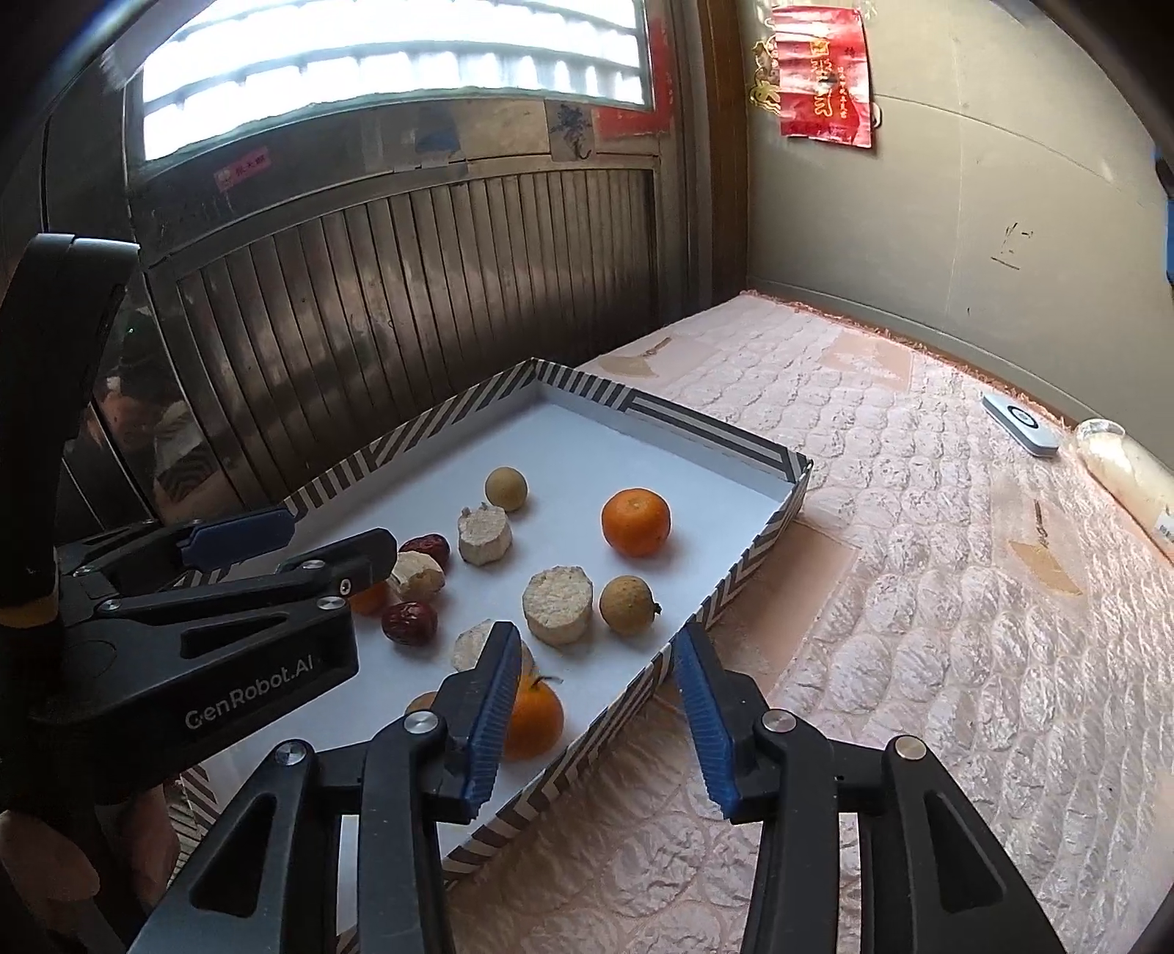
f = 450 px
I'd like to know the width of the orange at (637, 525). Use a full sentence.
A gripper closing on the orange at (637, 525) needs an opening of about 3.3 cm.
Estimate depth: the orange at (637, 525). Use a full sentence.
From the lens, the orange at (637, 525) is about 21.2 cm away.
